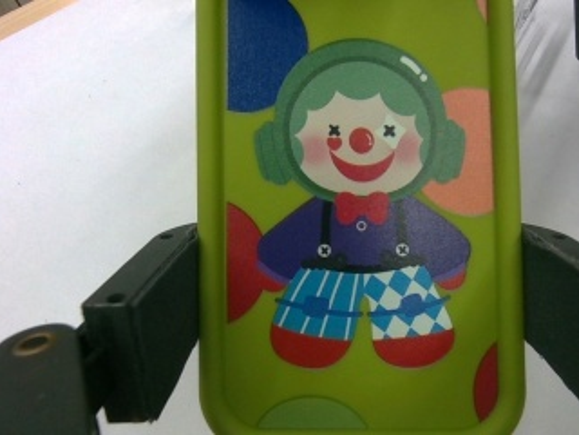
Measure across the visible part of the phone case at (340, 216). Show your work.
Actual size ≈ 6.8 cm
Edge pixels: (199, 216), (518, 216)
Size in pixels = 518 - 199 = 319 px
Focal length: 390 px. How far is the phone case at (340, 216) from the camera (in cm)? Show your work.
Depth = focal length × actual size / size in pixels = 390 × 6.8 / 319 = 8.3 cm
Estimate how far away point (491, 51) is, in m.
0.085
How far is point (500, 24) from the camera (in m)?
0.085
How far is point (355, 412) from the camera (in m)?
0.081
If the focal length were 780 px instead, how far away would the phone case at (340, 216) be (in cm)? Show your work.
Depth = focal length × actual size / size in pixels = 780 × 6.8 / 319 = 16.6 cm
